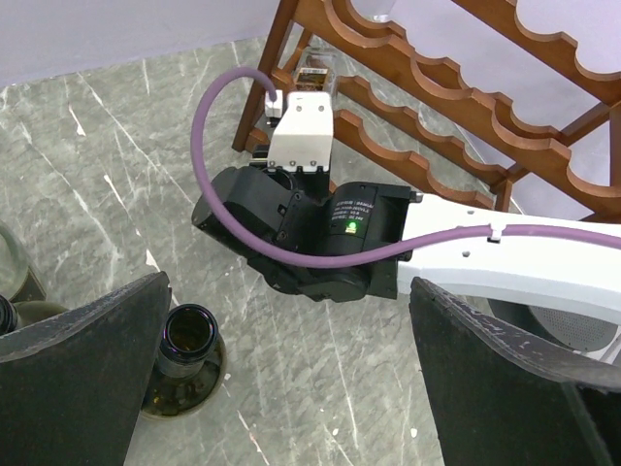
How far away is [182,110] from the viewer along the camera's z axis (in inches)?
23.42

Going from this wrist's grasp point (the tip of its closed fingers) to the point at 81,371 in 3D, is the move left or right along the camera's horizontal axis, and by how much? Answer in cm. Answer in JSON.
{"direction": "left", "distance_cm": 4.3}

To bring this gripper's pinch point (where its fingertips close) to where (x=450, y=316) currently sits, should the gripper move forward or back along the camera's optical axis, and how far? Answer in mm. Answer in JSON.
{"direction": "back", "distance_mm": 41}

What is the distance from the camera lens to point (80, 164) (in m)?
0.510

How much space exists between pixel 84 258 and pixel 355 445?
0.379 meters

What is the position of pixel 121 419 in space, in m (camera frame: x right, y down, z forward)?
(-0.051, 0.051, 0.112)

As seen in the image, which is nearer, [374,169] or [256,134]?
[256,134]

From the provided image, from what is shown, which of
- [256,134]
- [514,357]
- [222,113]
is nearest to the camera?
[514,357]

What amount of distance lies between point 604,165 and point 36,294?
0.795m

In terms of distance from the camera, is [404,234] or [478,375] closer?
[478,375]

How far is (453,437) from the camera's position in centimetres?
10.5

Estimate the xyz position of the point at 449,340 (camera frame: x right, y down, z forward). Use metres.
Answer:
(0.036, 0.028, 0.108)

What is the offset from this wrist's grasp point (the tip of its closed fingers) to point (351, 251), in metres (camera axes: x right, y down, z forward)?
(0.037, -0.005, 0.145)

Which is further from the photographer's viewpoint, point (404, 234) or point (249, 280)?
point (249, 280)

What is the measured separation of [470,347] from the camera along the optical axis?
9.6 cm

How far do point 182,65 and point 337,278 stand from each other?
1.586 ft

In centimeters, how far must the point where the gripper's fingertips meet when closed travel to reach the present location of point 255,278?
38.8

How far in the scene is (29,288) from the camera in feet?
1.164

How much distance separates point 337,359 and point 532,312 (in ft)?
0.946

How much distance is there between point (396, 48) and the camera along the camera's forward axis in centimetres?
39.8

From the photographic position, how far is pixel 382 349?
1.812 ft

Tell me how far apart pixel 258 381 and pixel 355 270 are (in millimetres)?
251

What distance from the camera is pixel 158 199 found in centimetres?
52.8

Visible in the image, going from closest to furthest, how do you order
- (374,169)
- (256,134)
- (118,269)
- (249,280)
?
1. (118,269)
2. (249,280)
3. (256,134)
4. (374,169)

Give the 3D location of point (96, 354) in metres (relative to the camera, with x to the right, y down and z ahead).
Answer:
(-0.050, 0.029, 0.097)

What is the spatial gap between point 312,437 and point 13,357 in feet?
1.506

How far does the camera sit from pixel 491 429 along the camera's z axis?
0.280 ft
